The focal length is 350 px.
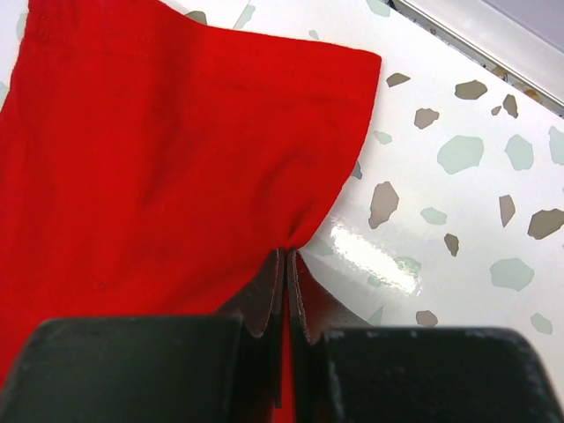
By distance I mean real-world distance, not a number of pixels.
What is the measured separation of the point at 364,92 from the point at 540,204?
9.3 cm

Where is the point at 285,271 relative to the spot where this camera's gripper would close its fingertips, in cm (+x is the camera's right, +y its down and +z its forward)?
(0.0, 0.1, -3.2)

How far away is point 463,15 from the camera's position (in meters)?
0.153

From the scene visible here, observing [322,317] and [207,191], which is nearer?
[322,317]

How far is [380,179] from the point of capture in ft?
0.497

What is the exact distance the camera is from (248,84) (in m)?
0.147

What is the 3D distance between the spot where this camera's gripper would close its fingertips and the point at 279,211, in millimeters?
21

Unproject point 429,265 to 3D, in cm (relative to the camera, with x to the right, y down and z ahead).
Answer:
(6.2, 2.2, 15.3)

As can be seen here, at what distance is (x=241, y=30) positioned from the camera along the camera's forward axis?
14.8 cm

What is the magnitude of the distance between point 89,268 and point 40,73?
86 mm

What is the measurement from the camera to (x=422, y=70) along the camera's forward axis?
14.9 cm

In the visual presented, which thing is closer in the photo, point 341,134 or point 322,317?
point 322,317

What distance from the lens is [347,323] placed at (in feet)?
0.111

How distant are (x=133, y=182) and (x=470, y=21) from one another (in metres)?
0.163

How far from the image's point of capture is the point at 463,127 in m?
0.150

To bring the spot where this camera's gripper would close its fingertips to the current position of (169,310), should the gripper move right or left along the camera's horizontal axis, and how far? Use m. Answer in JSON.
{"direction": "left", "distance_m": 0.050}

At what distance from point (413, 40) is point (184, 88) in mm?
100

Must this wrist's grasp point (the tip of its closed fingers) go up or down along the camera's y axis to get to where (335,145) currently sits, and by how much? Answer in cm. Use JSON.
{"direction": "up", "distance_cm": 4.8}

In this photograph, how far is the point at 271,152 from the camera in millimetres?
145

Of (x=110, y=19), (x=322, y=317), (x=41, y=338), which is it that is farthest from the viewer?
(x=110, y=19)

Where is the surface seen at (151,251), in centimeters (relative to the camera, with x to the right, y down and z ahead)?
(-5.8, 1.5, 14.6)

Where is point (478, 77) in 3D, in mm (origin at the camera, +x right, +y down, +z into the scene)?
(82, -60, 148)

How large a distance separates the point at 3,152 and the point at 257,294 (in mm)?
136

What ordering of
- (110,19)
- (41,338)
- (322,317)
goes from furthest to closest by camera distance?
(110,19) → (322,317) → (41,338)

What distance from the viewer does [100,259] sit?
147 millimetres

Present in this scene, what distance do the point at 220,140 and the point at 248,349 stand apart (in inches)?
4.58
